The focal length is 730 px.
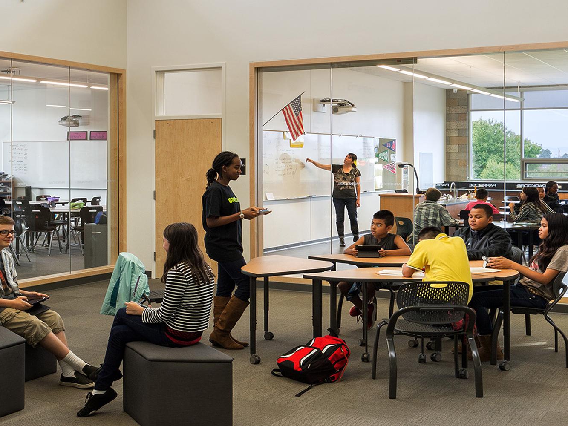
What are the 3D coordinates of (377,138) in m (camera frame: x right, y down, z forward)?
(1.13, -0.90, 8.91)

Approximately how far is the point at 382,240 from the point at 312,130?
2832mm

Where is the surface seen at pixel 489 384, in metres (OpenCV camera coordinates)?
(1.45, 1.21, 5.25)

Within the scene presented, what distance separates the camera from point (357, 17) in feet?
28.3

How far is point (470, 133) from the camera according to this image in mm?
8255

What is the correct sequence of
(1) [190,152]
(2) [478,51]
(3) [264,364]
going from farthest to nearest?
1. (1) [190,152]
2. (2) [478,51]
3. (3) [264,364]

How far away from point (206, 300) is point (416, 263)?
1.59m

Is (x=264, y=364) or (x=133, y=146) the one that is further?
(x=133, y=146)

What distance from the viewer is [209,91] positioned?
31.5ft

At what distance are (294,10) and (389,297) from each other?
369 cm

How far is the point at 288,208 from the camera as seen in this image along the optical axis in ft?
30.8

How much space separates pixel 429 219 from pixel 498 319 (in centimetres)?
289

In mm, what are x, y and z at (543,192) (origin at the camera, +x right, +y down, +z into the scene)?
(2802, -224, 8084)

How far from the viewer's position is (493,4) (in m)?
8.02

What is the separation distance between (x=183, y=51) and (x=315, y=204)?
2706 mm

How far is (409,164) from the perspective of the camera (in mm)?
8690

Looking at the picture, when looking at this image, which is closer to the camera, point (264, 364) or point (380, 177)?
point (264, 364)

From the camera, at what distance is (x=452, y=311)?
16.4 feet

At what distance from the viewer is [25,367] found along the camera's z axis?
5084 millimetres

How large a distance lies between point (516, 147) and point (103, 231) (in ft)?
17.6

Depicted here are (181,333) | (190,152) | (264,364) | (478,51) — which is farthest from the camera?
(190,152)

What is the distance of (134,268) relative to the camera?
5800 mm

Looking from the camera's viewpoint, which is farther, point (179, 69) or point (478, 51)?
point (179, 69)
